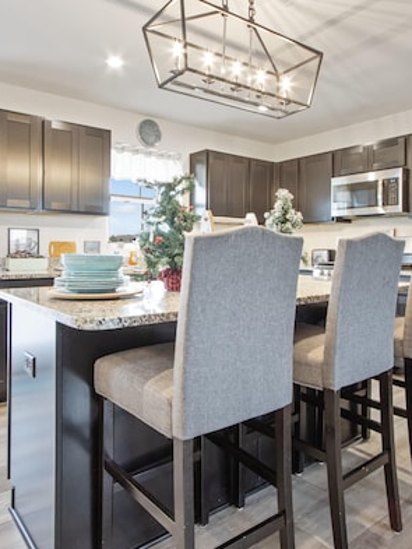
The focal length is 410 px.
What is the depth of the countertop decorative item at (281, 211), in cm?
271.1
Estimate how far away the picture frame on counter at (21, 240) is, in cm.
368.0
